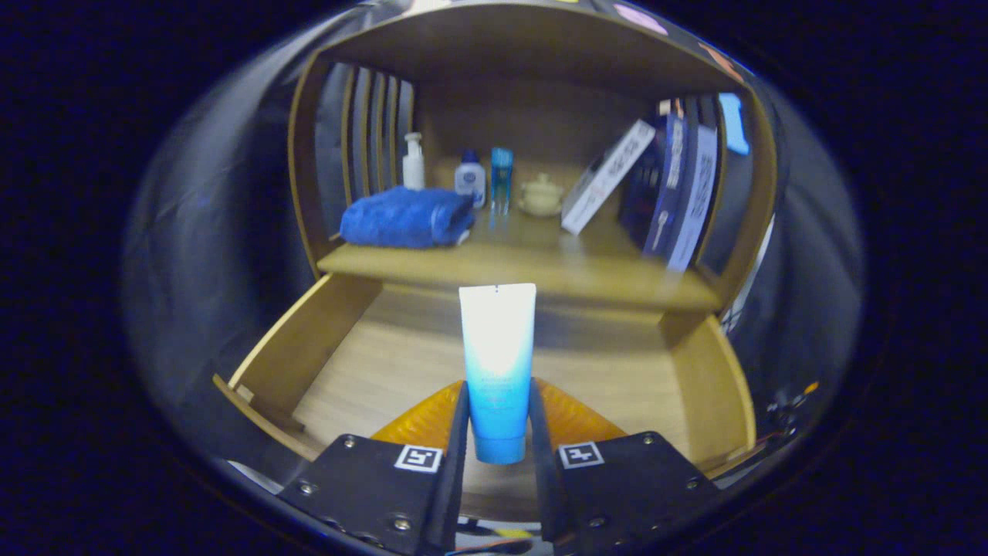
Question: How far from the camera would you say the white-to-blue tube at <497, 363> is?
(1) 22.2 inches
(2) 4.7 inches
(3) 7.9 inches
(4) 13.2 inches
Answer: (2)

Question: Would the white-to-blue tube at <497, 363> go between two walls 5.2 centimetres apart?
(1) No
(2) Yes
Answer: (2)

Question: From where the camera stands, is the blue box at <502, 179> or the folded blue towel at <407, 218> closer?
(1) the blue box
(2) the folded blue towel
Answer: (2)

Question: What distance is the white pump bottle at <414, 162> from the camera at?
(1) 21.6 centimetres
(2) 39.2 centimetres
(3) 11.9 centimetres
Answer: (2)

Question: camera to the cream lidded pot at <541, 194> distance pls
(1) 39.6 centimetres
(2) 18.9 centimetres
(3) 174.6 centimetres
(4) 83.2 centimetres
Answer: (1)

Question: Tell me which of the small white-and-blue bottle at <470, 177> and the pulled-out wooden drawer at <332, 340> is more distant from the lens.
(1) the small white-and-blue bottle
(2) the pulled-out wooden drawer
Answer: (1)

